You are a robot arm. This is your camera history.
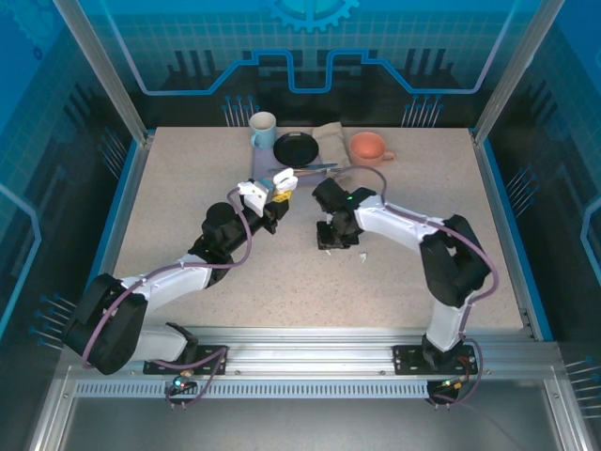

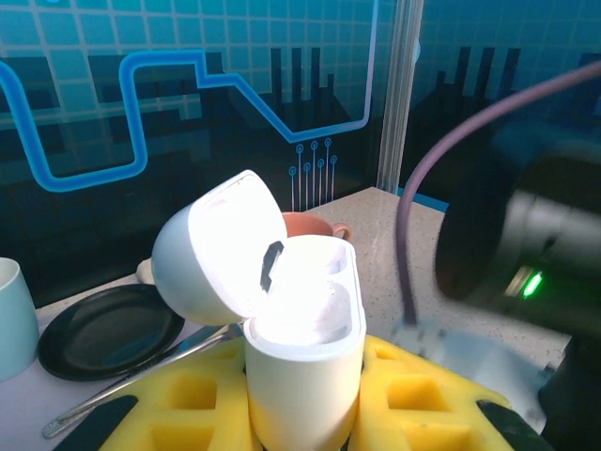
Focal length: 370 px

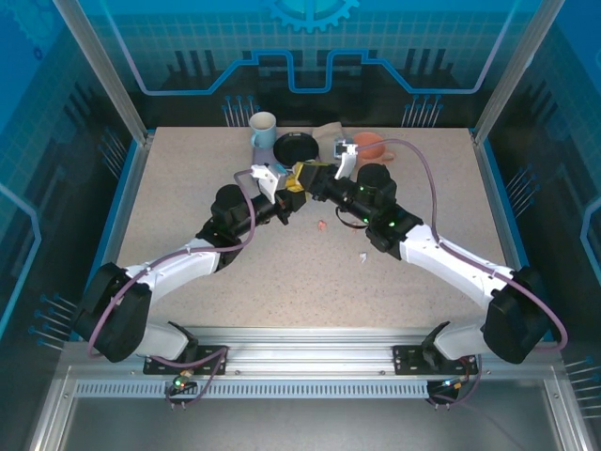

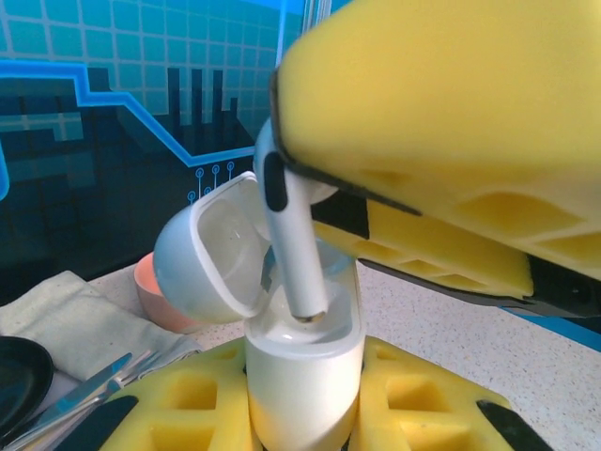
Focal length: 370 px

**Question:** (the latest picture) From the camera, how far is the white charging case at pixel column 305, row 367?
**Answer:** 5.4 centimetres.

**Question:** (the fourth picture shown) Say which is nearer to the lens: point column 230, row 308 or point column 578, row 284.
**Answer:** Point column 230, row 308.

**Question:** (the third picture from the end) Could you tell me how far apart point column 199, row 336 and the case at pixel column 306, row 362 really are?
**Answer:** 37.9 centimetres.

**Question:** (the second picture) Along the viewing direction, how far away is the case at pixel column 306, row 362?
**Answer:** 5.4 centimetres.

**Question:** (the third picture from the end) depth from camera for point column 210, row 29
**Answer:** 49.4 centimetres.

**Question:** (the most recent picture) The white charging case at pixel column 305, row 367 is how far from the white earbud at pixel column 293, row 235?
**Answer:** 2.0 centimetres.

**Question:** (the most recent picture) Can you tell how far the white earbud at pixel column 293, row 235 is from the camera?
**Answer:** 5.0 centimetres.

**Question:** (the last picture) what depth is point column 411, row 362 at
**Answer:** 7.2 centimetres.

